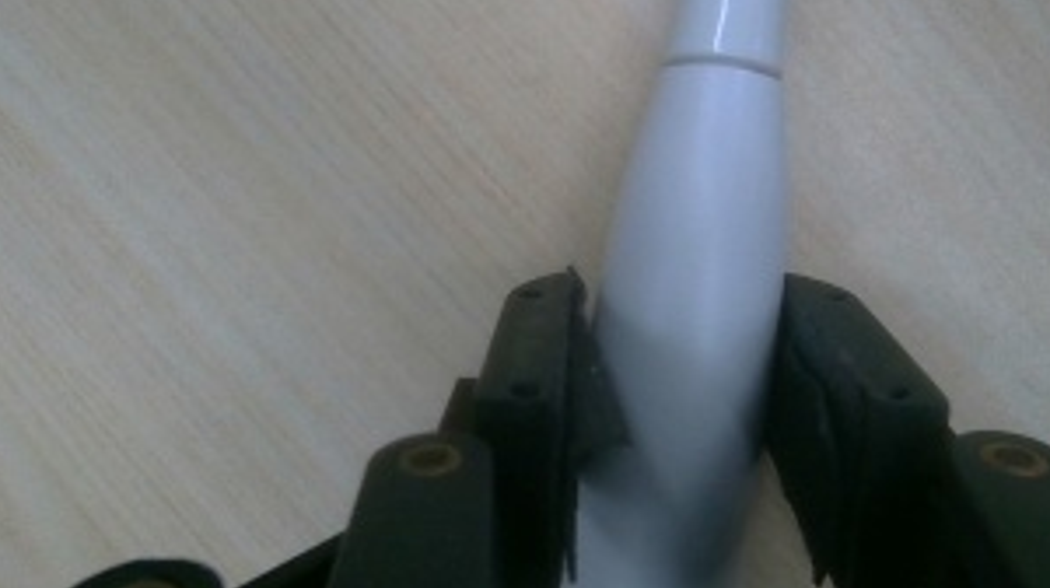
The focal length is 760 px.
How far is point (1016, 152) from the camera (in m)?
0.114
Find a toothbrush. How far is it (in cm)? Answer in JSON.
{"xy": [694, 260], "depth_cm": 8.5}
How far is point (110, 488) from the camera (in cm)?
12.6
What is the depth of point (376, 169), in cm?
11.9
